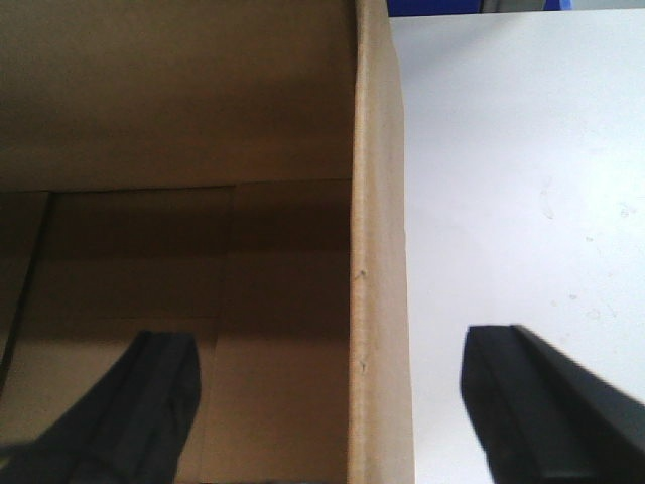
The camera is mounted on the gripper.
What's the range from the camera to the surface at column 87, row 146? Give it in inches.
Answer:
15.8 inches
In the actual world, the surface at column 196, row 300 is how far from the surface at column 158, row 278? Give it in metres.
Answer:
0.044 metres
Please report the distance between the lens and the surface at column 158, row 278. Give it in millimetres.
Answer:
444 millimetres
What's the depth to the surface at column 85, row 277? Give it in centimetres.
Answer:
45.8 centimetres
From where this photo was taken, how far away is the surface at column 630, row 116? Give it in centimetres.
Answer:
46.6 centimetres
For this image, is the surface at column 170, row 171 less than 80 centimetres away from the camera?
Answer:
yes
